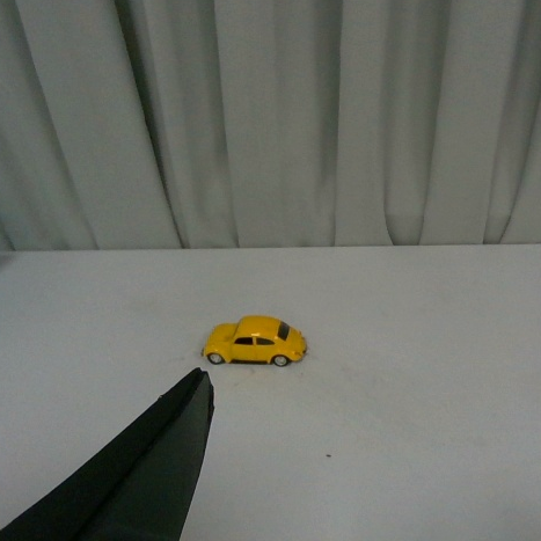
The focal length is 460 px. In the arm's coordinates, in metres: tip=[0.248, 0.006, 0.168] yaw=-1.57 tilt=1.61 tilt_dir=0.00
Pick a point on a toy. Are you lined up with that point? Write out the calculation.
Toy: at (255, 341)
Going straight down, the gripper lands: below the picture
Error right in the picture: about -0.091 m
Error up in the picture: about 0.282 m
Picture right, in the arm's axes = (cos(yaw), sin(yaw)) = (cos(-1.57), sin(-1.57)) = (0.001, -1.000)
Picture up, in the arm's axes = (-sin(yaw), cos(yaw)) = (1.000, 0.001)
Move = error right * picture right + error up * picture up = -0.091 * (0.001, -1.000) + 0.282 * (1.000, 0.001) = (0.282, 0.091) m
Goal = tip + move = (0.248, 0.006) + (0.282, 0.091) = (0.530, 0.097) m
Length of the move = sqrt(0.282^2 + 0.091^2) = 0.296 m
Lined up (within 0.02 m)? 0.296 >= 0.02, so no
